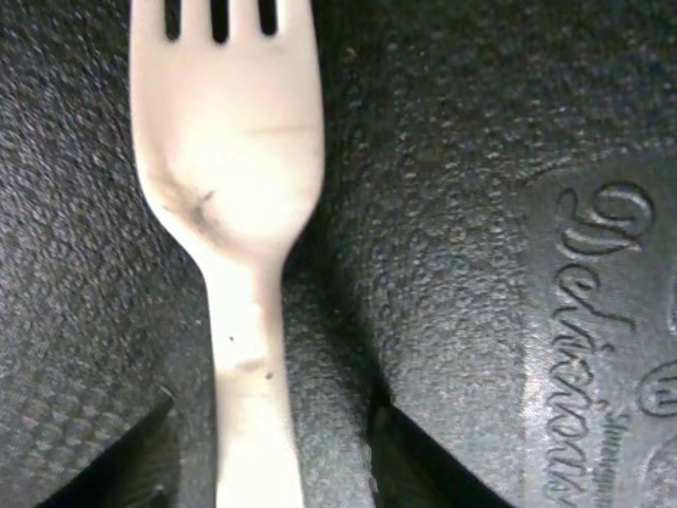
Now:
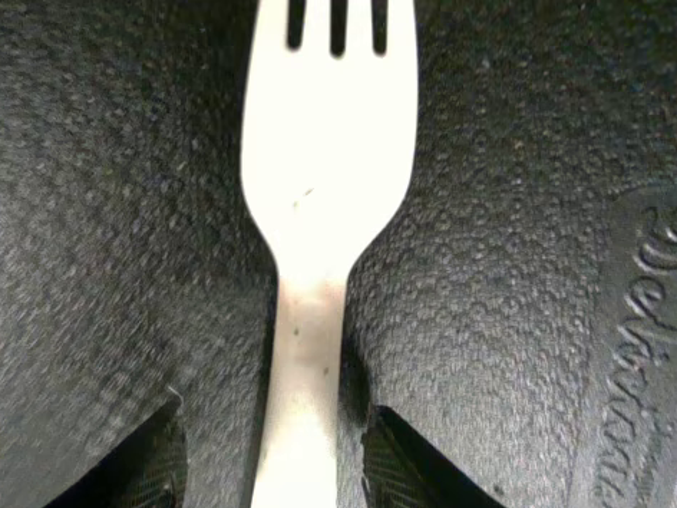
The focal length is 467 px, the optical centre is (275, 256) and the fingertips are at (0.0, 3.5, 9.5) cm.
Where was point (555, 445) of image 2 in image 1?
[501, 443]
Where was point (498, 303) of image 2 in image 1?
[411, 304]
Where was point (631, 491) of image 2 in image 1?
[591, 484]
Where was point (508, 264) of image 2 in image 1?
[415, 263]
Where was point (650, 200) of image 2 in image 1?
[566, 181]
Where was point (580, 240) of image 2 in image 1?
[491, 231]
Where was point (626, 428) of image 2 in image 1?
[575, 422]
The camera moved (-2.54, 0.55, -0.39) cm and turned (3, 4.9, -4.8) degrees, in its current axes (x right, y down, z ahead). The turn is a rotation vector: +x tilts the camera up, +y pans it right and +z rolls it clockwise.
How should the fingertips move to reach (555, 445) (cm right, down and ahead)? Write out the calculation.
Match in image 1: (501, 443)
Lens distortion: small
Corrected for the turn = (501, 443) rotated by (-3, -4.9, 4.8) degrees = (441, 481)
Disparity in x = 441 − 555 = -114 px
Pixels from centre = 441 − 275 = 166 px
Depth = (focal length × move right − pixels from centre × move ahead) ÷ disparity = (467 × (-2.54) − 166 × (-0.39)) ÷ (-114) = (-1186.18 − (-64.74)) ÷ (-114) = -1121.44 ÷ (-114) = 9.8 cm
Right of the camera = (x − centre x) × depth ÷ focal length = (555 − 275) × 9.8 ÷ 467 = 5.9 cm
Down from the camera = (y − centre y) × depth ÷ focal length = (445 − 256) × 9.8 ÷ 467 = 4.0 cm
From the fingertips = (right, down, depth) − fingertips = (5.9, 4.0, 9.8) − (0.0, 3.5, 9.5) = (5.9, 0.5, 0.3) cm
If I closed now, would that point be between the fingertips? no
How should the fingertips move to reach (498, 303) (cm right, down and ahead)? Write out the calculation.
Match in image 1: (411, 304)
Lens distortion: small
Corrected for the turn = (411, 304) rotated by (-3, -4.9, 4.8) degrees = (364, 337)
Disparity in x = 364 − 498 = -134 px
Pixels from centre = 364 − 275 = 89 px
Depth = (focal length × move right − pixels from centre × move ahead) ÷ disparity = (467 × (-2.54) − 89 × (-0.39)) ÷ (-134) = (-1186.18 − (-34.71)) ÷ (-134) = -1151.47 ÷ (-134) = 8.6 cm
Right of the camera = (x − centre x) × depth ÷ focal length = (498 − 275) × 8.6 ÷ 467 = 4.1 cm
Down from the camera = (y − centre y) × depth ÷ focal length = (303 − 256) × 8.6 ÷ 467 = 0.9 cm
From the fingertips = (right, down, depth) − fingertips = (4.1, 0.9, 8.6) − (0.0, 3.5, 9.5) = (4.1, -2.6, -0.9) cm
If I closed now, would that point be between the fingertips? no
